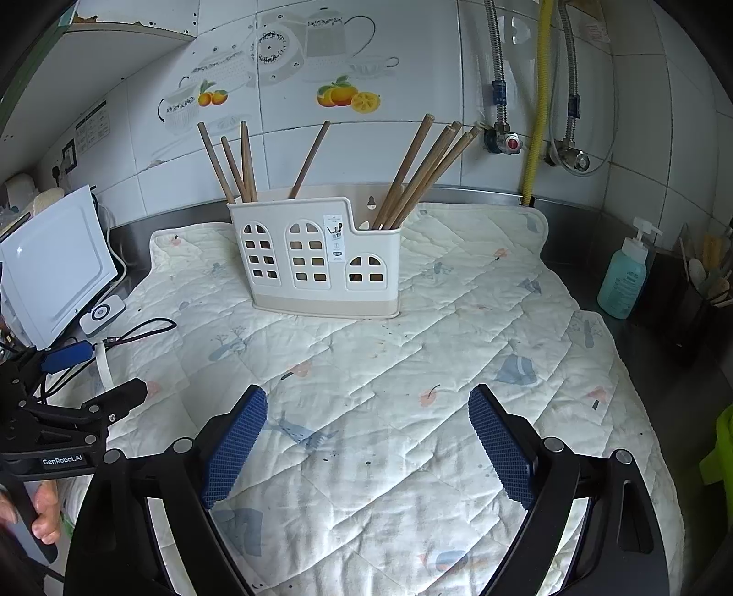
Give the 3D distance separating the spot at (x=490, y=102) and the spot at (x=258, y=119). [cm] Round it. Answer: 38
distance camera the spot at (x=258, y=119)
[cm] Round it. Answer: 37
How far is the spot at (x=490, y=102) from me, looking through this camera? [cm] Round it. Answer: 33
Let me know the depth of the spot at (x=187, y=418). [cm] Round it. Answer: 22
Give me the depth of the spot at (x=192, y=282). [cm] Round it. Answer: 42
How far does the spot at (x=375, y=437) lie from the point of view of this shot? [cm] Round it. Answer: 21
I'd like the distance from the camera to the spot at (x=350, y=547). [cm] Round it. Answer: 14
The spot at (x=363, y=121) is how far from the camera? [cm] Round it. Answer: 37
